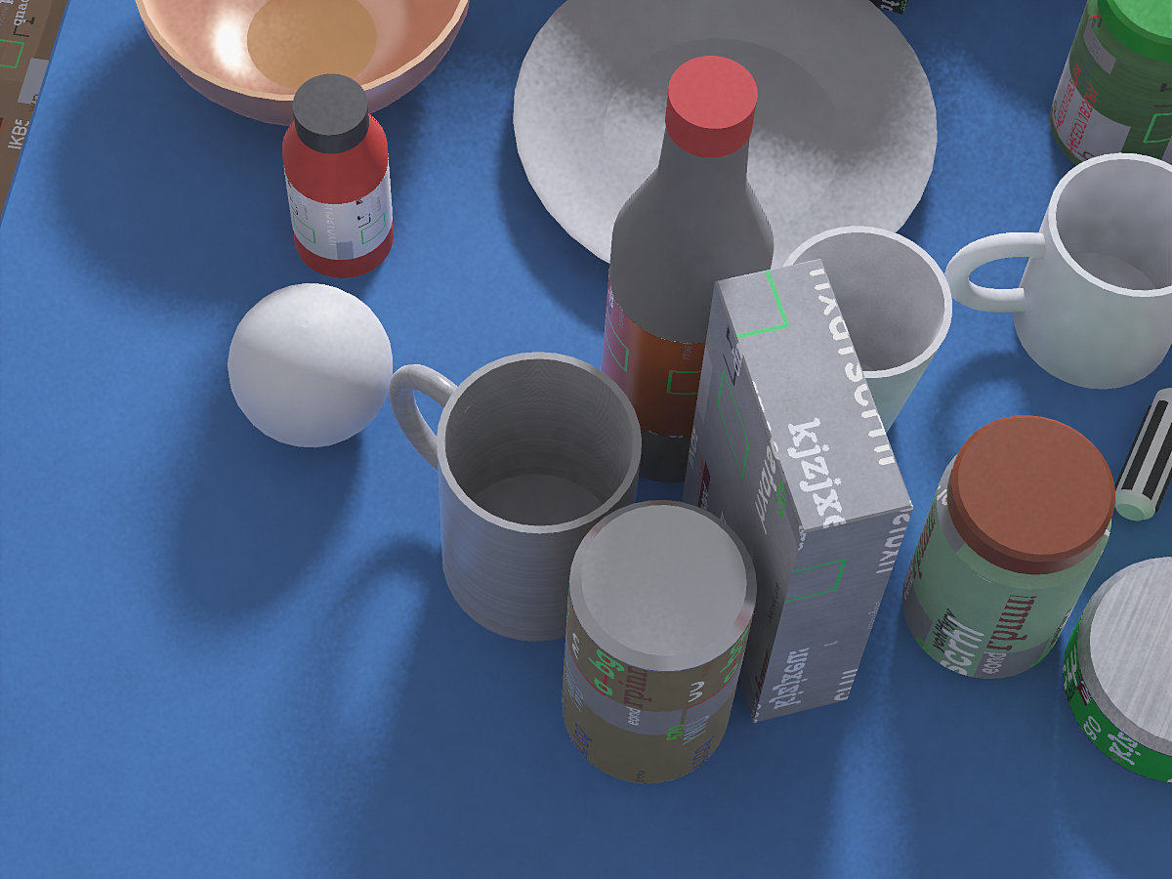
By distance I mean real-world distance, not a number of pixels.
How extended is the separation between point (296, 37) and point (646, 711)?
0.39m

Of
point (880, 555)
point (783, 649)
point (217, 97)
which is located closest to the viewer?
point (880, 555)

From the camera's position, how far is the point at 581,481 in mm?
987

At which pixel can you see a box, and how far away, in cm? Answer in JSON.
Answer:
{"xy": [796, 481], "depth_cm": 80.4}

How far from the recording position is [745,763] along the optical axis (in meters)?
0.94

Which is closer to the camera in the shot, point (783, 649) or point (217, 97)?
point (783, 649)

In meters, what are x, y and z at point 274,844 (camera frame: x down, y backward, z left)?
(0.155, -0.919, 0.119)

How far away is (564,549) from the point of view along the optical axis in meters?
0.89

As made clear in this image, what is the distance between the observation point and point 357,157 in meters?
0.97

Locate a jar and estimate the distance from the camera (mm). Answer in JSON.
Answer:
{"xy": [1008, 546], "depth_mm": 864}

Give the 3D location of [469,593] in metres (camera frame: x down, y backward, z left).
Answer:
(0.060, -0.946, 0.046)

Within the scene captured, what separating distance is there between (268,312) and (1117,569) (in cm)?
36.0

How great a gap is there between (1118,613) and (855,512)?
0.19 metres

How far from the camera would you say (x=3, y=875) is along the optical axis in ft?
2.99

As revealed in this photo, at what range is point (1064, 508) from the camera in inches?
34.32

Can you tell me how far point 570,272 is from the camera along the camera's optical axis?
3.423 feet

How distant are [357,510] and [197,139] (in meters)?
0.20

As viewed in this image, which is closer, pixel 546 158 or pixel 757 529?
pixel 757 529

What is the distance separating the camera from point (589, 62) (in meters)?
1.08
